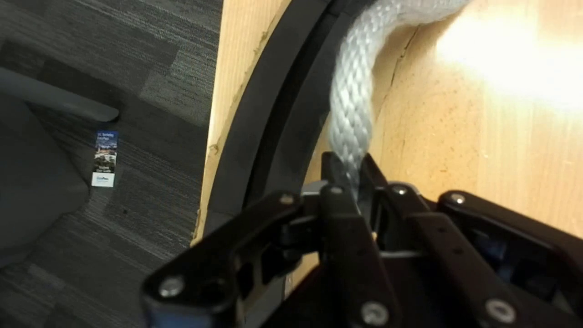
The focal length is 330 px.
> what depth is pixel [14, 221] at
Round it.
approximately 105 cm
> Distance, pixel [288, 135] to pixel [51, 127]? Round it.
approximately 156 cm
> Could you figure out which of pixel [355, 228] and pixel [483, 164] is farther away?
pixel [483, 164]
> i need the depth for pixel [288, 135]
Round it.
approximately 25 cm
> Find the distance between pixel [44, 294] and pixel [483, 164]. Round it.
approximately 168 cm
